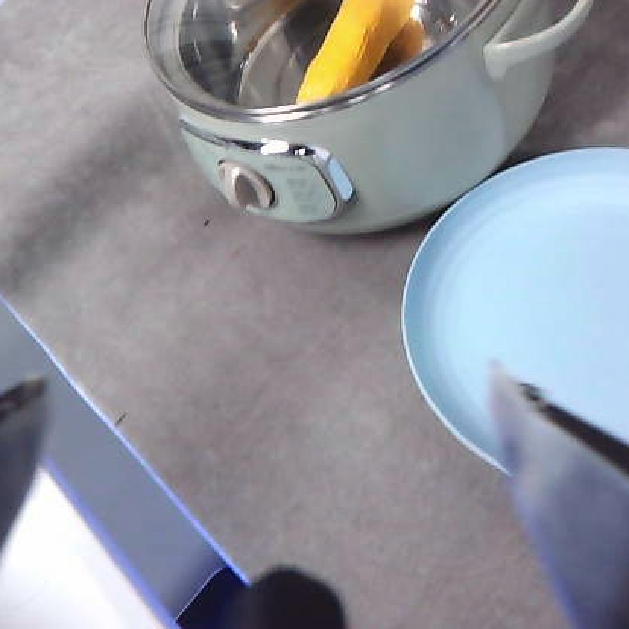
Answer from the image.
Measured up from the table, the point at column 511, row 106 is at 6.5 centimeters.
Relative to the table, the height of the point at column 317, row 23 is 5.2 centimeters.
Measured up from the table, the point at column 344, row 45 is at 8.5 centimeters.
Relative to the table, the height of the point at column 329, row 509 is 0.0 centimeters.
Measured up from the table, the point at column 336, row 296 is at 0.0 centimeters.
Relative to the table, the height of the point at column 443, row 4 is 6.1 centimeters.
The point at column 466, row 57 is 12.0 centimeters above the table.
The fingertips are 26.4 centimeters off the table.
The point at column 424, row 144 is 8.2 centimeters above the table.
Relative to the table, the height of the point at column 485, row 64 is 10.8 centimeters.
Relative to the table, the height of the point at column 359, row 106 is 12.7 centimeters.
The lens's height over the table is 38.3 centimeters.
